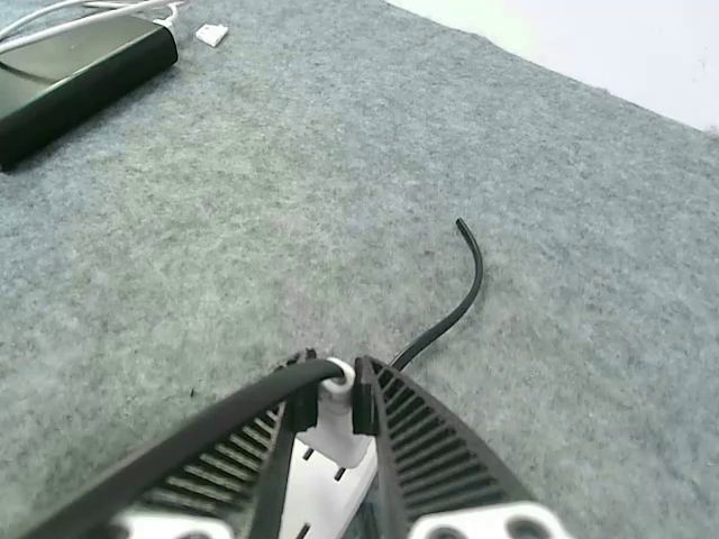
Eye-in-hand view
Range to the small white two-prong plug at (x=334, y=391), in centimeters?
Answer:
12.2 cm
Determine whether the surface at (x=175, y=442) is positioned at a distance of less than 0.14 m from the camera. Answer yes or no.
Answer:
yes
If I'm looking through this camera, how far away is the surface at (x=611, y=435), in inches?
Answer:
7.8 in
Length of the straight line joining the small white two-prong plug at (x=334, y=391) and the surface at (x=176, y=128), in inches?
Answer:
9.1 in
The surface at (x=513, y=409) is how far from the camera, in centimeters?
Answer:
20.1 cm
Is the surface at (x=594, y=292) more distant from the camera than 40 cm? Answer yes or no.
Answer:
no
